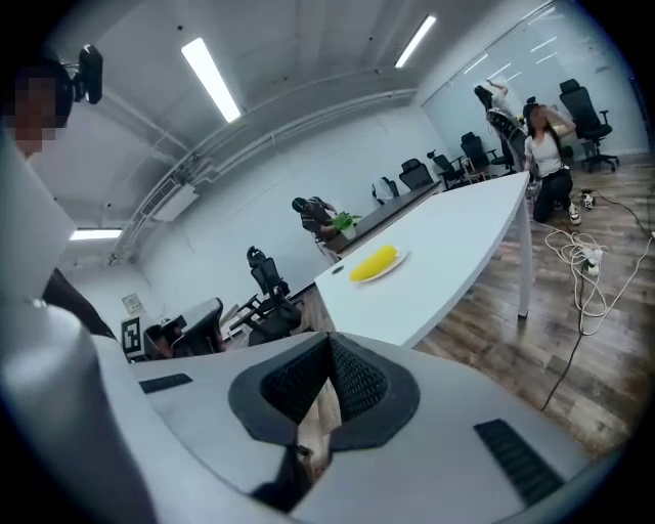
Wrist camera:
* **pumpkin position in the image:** No pumpkin in this image.
